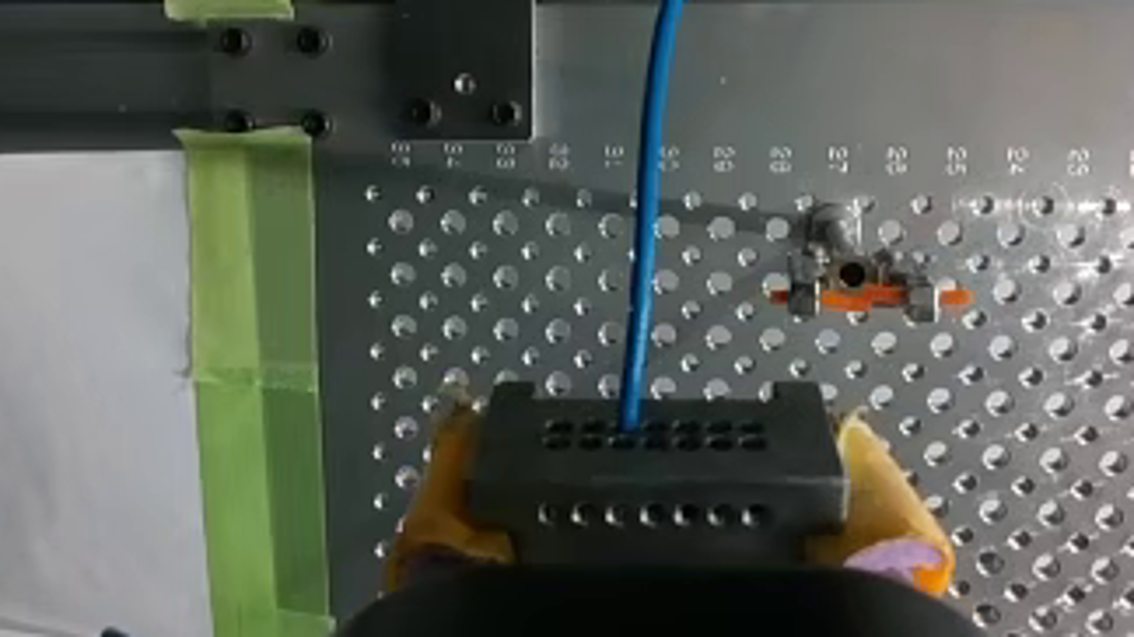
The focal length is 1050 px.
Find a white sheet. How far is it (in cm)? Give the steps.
Position in the image: (33, 390)
Edges: (50, 155), (50, 621)
Span in the image = 621 - 155 = 466 px
Real span ≈ 19.4 cm
Depth = focal length × real span / span in the image = 1050 × 19.4 / 466 = 43.7 cm
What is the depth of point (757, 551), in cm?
11.6
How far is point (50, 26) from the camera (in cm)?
40.2
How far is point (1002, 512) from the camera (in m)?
0.385
